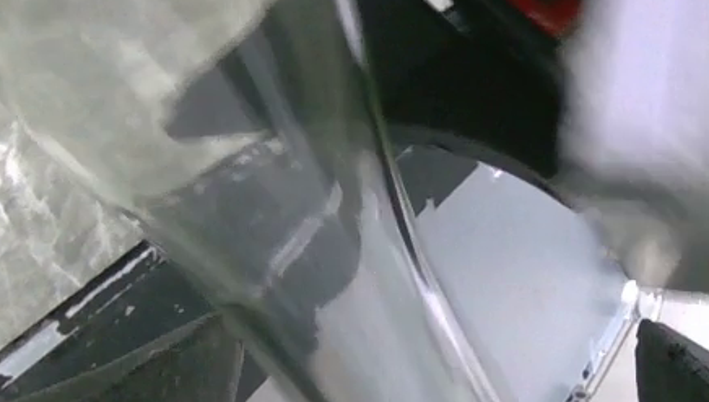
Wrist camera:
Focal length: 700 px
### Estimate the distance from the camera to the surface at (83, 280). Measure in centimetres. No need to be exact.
35

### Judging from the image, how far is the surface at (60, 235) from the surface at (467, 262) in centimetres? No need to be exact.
34

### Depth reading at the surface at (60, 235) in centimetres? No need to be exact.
34

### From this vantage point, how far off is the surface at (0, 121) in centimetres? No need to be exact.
31

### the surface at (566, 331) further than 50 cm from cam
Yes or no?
yes

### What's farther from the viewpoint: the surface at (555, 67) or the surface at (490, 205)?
surface at (490, 205)

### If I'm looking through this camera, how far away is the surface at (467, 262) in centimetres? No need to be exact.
59

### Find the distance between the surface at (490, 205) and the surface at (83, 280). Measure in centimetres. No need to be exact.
36

